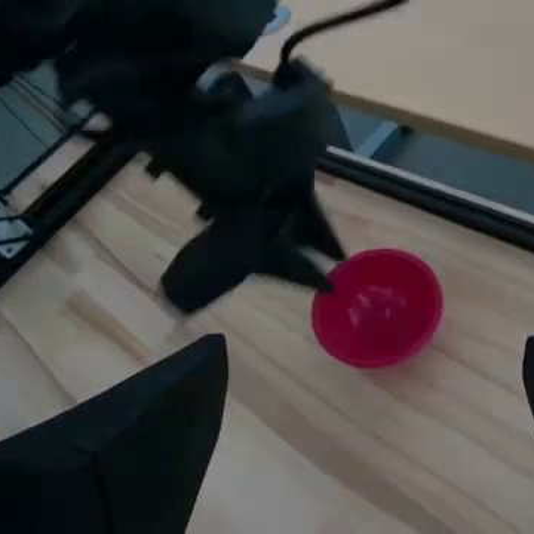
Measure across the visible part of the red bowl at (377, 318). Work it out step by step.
Actual size ~ 11.4 cm
Edge pixels: (313, 308), (441, 308)
Size in the image = 441 - 313 = 128 px
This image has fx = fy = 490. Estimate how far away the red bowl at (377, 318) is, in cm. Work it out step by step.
Depth = focal length * actual size / size in the image = 490 * 11.4 / 128 = 43.6 cm
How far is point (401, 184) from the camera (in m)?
0.545
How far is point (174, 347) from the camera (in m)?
0.528
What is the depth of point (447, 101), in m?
0.552
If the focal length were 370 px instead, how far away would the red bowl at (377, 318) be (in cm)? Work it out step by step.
Depth = focal length * actual size / size in the image = 370 * 11.4 / 128 = 33.0 cm
